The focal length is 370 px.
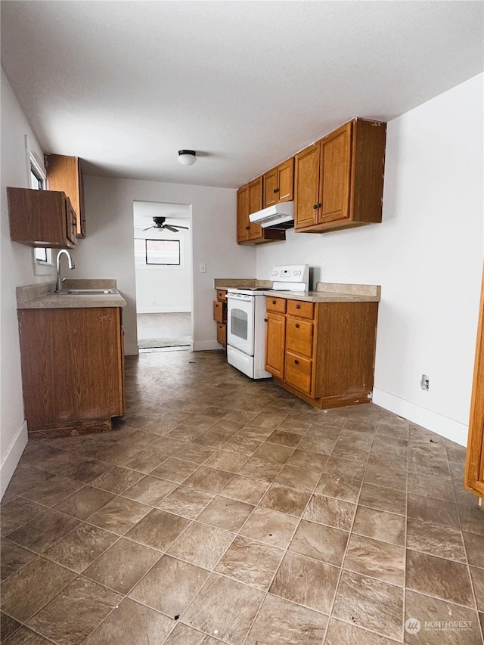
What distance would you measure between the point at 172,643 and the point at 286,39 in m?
2.46

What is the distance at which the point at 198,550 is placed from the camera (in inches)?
55.2

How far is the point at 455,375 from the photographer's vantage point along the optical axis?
2357 millimetres

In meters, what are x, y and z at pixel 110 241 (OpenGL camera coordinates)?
(-1.67, 1.02, -4.66)

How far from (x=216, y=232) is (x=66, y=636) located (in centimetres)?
463

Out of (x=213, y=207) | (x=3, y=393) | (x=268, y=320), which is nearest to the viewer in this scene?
(x=3, y=393)

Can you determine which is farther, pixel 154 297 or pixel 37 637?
pixel 154 297

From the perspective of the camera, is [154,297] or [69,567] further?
[154,297]

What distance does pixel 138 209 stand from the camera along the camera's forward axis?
6762 mm

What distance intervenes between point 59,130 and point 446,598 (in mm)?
3775

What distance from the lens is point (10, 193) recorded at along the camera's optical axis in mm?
2166

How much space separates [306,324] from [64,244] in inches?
73.7

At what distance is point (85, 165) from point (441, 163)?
11.6 feet

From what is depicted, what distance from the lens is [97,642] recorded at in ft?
3.42

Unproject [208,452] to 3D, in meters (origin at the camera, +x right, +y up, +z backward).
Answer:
(-0.20, -0.77, -2.19)

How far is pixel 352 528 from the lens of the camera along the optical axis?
1541 millimetres

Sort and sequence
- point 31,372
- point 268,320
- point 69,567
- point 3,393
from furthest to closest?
1. point 268,320
2. point 31,372
3. point 3,393
4. point 69,567

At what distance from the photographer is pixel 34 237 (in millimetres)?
2256

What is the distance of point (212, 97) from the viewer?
2449 millimetres

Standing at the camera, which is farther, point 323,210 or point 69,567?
point 323,210

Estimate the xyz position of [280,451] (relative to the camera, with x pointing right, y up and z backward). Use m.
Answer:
(0.23, -0.78, -2.21)

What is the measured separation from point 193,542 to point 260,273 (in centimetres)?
419

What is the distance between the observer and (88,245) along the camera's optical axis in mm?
4578
